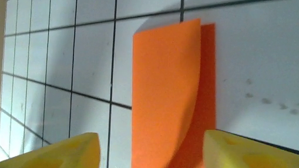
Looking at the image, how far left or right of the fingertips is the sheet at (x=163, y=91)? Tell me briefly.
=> For the sheet at (x=163, y=91): 1.5 centimeters right.
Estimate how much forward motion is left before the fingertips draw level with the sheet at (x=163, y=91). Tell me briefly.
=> Around 11.6 centimeters forward.
